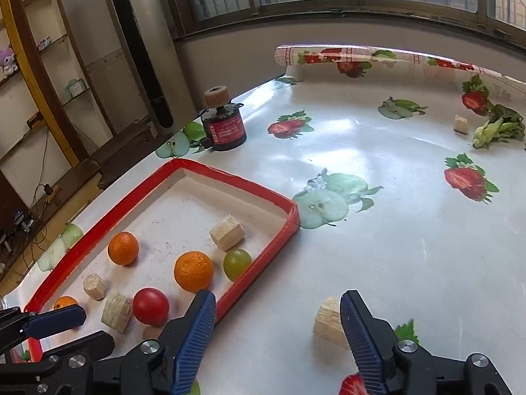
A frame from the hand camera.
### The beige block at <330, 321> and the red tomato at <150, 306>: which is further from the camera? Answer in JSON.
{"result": "red tomato"}

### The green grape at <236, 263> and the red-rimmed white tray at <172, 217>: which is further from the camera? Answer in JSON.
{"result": "red-rimmed white tray"}

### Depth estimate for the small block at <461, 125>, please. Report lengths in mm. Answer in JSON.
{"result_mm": 306}

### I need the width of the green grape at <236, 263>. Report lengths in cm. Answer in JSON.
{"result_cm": 2.5}

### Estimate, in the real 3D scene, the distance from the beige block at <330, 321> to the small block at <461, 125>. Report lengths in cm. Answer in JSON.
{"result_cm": 35.4}

